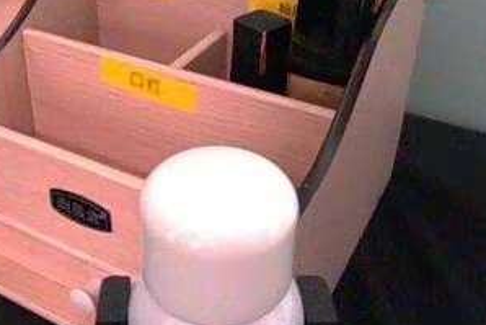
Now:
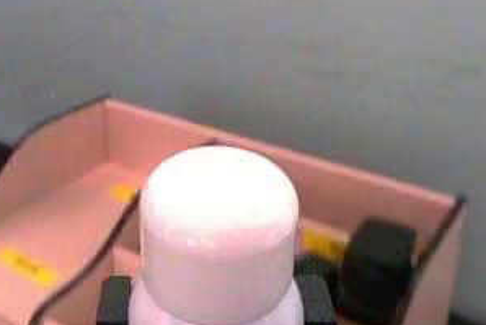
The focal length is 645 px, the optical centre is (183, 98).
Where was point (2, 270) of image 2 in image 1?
out of view
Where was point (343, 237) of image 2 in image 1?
out of view
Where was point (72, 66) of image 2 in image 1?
out of view
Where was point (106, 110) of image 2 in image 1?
out of view
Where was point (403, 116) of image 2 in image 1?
out of view
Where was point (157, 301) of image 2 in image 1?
on the gripper
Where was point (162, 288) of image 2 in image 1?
on the gripper
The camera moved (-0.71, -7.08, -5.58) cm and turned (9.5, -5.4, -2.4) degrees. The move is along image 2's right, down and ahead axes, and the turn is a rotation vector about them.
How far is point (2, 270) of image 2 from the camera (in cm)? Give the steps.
Same point in image 1: out of view, so can't triangulate
Depth by eye ≈ 39.3 cm
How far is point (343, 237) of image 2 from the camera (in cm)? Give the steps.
Same point in image 1: out of view, so can't triangulate
Depth by eye ≈ 34.9 cm
